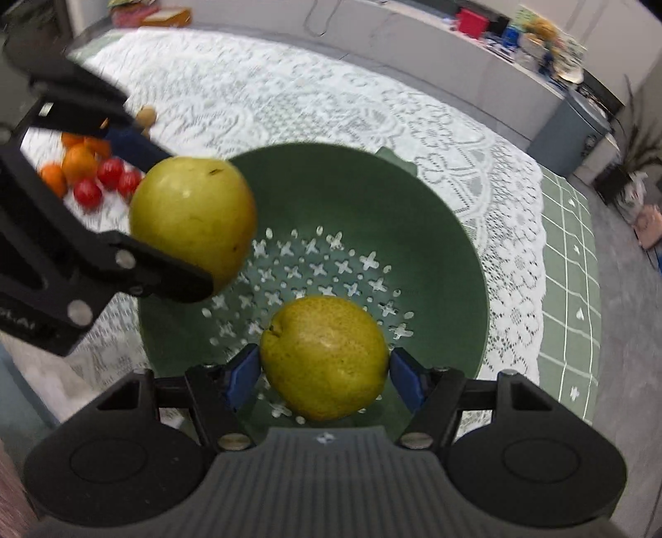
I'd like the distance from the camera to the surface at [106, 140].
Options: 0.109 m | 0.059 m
0.109 m
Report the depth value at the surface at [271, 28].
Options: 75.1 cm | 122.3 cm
122.3 cm
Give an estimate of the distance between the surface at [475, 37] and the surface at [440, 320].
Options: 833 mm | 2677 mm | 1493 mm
1493 mm
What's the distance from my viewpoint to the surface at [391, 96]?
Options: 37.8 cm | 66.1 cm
37.8 cm
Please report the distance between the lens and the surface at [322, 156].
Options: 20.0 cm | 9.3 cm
20.0 cm
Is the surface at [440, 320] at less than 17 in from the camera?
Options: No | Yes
Yes
